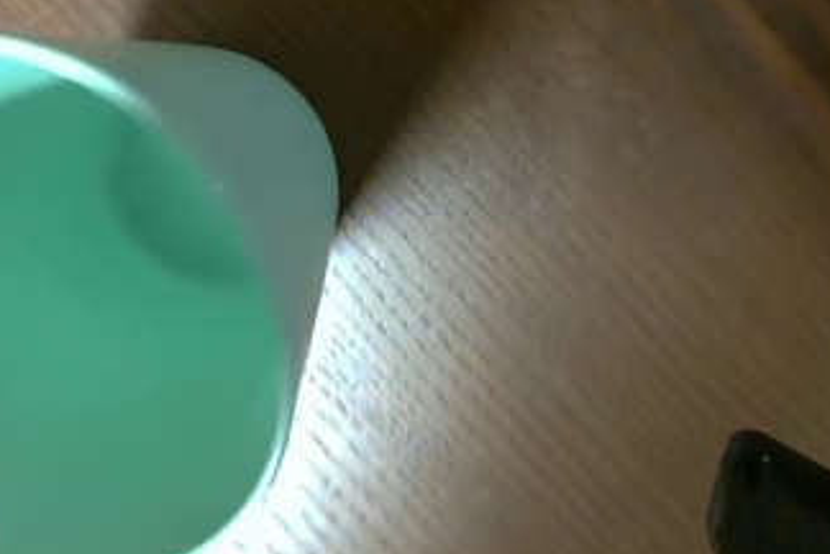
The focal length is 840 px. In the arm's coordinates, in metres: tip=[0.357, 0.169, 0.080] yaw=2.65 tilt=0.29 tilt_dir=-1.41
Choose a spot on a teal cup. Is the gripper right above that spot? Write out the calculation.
Teal cup: pixel (32, 214)
Going straight down, the gripper lands at: (398, 252)
Offset right in the image: about -0.066 m
Offset up in the image: about 0.013 m
Image right, in the arm's axes = (cos(yaw), sin(yaw)) = (cos(2.65), sin(2.65)) = (-0.882, 0.472)
Image up, in the arm's axes = (-sin(yaw), cos(yaw)) = (-0.472, -0.882)
Move = offset right * image right + offset up * image up = -0.066 * (-0.882, 0.472) + 0.013 * (-0.472, -0.882) = (0.052, -0.043) m
Goal = tip + move = (0.357, 0.169) + (0.052, -0.043) = (0.409, 0.126) m
Length of the move = sqrt(0.052^2 + (-0.043)^2) = 0.067 m
Lined up (within 0.02 m)? 0.067 >= 0.02, so no
